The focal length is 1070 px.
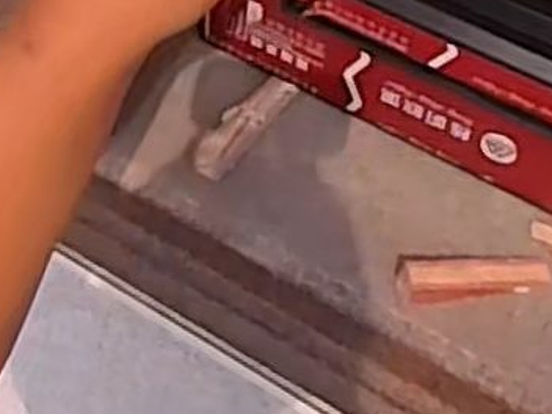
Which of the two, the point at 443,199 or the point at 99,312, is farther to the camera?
the point at 99,312

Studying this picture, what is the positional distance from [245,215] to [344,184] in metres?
0.070

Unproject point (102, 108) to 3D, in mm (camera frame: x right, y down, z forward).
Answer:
(-67, -38, 413)

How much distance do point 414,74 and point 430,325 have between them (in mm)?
150

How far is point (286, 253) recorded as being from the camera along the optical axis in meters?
0.654

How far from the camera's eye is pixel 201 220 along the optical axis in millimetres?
662

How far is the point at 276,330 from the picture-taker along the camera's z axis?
721 mm

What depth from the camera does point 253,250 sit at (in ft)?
2.136

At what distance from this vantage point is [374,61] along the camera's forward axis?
2.178 ft

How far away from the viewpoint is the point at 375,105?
0.686 metres

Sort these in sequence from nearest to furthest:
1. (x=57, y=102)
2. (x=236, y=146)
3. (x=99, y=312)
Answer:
(x=57, y=102) < (x=236, y=146) < (x=99, y=312)

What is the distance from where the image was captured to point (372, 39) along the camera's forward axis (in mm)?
648

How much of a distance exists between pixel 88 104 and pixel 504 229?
0.349 metres

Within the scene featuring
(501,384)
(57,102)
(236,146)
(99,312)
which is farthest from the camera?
(99,312)

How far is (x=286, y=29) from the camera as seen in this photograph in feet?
2.255

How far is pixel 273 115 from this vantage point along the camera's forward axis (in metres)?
0.705

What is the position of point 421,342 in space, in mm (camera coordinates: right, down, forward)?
(83, 78, 628)

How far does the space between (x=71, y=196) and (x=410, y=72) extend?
0.291 meters

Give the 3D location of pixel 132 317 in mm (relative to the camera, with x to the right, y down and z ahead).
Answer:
(-130, 101, 963)

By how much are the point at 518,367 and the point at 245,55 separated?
0.872 ft

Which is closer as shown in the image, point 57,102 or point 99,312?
point 57,102

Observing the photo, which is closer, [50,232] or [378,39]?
[50,232]

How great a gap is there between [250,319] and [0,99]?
0.366m
